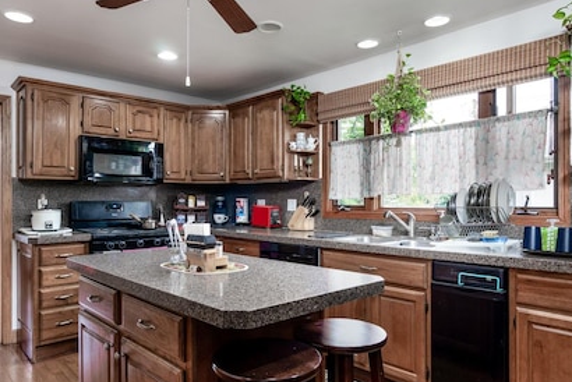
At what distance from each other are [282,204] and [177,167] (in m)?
1.17

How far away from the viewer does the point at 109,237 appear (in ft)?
11.2

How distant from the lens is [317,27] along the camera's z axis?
289 centimetres

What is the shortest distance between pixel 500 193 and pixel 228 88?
3042 mm

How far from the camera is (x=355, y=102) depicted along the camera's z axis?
3.54 metres

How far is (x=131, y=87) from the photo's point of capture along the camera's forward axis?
14.3 feet

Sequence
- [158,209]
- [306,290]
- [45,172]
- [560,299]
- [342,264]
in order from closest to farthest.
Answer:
[306,290] < [560,299] < [342,264] < [45,172] < [158,209]

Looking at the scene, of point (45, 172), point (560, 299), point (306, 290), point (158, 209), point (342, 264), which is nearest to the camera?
point (306, 290)

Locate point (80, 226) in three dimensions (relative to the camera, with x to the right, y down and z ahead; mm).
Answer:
(-1964, 336, 3887)

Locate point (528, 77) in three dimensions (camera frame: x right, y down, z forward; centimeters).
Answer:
(149, -70, 256)

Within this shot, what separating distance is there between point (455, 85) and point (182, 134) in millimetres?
2713

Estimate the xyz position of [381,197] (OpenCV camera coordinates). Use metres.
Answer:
(0.80, 0.05, 3.47)

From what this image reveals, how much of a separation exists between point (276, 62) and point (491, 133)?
1.89 metres

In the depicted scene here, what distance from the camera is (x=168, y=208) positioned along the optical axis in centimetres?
462

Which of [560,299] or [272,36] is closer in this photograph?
[560,299]

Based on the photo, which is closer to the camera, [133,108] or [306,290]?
[306,290]

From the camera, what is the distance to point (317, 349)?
57.2 inches

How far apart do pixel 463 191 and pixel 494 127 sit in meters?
0.47

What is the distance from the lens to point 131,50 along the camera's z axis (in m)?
3.33

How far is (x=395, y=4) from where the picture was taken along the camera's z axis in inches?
101

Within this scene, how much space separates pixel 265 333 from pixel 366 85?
2490mm

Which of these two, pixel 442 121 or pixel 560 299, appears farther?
pixel 442 121

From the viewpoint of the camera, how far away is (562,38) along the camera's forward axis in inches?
94.3
